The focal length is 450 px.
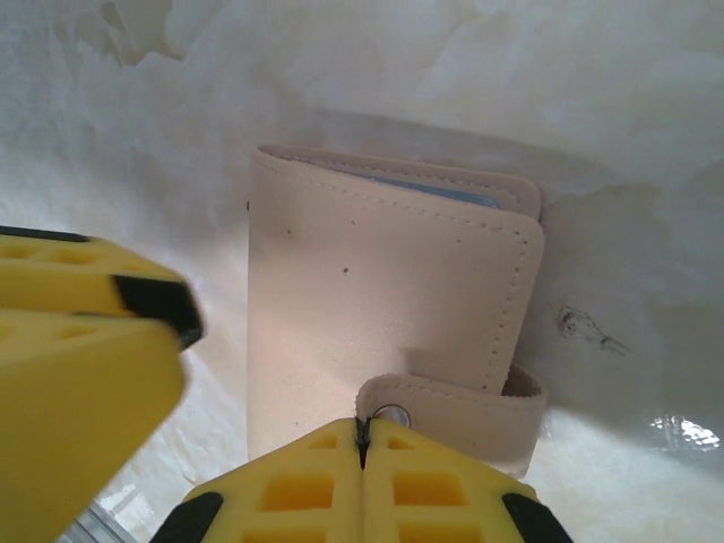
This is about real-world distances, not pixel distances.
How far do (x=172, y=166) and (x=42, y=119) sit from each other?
3.72 inches

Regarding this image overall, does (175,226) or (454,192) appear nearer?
(454,192)

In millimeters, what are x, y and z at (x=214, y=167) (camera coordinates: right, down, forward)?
(-48, -35, 143)

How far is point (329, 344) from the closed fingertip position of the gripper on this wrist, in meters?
0.025

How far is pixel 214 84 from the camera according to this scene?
13.4 centimetres

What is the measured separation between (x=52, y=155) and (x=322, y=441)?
0.658 feet

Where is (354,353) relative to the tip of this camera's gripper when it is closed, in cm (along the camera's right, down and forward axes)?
(-0.2, -1.7, 1.1)

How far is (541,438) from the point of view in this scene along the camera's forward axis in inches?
4.13

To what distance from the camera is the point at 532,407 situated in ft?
0.296

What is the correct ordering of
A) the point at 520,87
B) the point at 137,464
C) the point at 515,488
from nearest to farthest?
the point at 515,488
the point at 520,87
the point at 137,464

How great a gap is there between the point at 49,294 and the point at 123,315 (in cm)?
1.5

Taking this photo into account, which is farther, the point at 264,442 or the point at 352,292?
the point at 264,442

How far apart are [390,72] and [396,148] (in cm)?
1.7

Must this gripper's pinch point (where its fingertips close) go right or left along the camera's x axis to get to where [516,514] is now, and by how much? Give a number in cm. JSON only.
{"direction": "right", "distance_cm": 2.0}

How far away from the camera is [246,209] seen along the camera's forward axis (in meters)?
0.140

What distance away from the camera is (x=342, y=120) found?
0.369 feet

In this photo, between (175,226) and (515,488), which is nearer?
(515,488)

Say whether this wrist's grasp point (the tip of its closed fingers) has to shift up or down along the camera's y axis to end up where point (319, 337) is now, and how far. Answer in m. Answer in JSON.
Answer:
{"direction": "up", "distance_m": 0.020}

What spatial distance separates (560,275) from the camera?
93mm

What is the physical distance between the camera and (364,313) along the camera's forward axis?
3.91 inches

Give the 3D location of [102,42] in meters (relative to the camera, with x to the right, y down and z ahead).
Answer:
(-0.094, -0.085, 0.159)

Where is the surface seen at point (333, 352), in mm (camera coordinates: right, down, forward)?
(-7, 18, 108)

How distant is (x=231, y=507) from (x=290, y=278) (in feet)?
0.196

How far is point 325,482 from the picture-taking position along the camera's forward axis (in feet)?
0.228

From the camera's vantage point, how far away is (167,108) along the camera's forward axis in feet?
0.487

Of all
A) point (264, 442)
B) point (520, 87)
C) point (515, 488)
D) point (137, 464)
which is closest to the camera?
point (515, 488)

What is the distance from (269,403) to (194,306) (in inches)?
1.83
